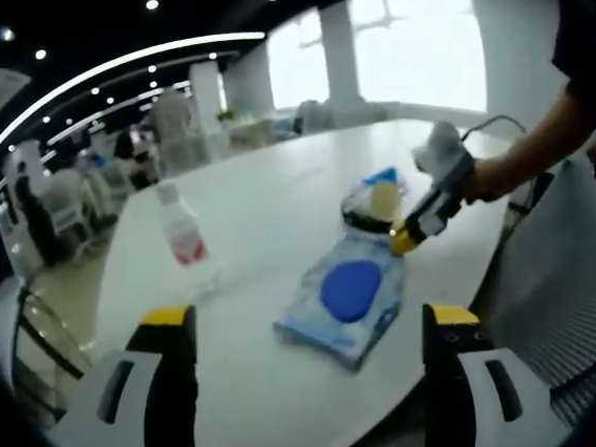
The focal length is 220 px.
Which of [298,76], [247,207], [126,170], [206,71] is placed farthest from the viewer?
[206,71]

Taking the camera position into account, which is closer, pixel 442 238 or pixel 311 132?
pixel 442 238

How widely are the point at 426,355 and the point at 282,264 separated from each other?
29.4 cm

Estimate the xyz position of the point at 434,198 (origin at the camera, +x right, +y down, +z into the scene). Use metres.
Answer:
(0.205, -0.036, 0.288)

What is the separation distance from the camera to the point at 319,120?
2.387 m

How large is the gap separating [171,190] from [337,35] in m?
3.538

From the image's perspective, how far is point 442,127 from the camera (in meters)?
0.216

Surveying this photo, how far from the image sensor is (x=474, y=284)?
24.0cm

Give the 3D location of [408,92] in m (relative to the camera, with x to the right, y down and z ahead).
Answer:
(1.337, -1.583, 2.124)

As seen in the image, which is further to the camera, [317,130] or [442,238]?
[317,130]

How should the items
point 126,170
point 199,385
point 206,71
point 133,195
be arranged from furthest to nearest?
point 206,71 → point 126,170 → point 133,195 → point 199,385

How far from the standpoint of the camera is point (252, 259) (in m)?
0.378

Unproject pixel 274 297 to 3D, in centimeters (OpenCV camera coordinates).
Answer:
(-3.3, 10.3, 29.9)

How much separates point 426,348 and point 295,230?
371 mm

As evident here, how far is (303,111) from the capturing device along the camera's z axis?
101.30 inches

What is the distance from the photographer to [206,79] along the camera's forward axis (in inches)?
176.25

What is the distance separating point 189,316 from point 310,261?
0.886 ft

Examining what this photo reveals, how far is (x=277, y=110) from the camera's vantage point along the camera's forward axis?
4.463 meters

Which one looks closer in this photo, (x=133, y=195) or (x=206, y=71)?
(x=133, y=195)

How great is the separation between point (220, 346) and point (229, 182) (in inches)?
25.12

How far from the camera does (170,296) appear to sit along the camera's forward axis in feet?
1.026

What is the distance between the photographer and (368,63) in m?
2.309

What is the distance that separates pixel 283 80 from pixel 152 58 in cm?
317.1
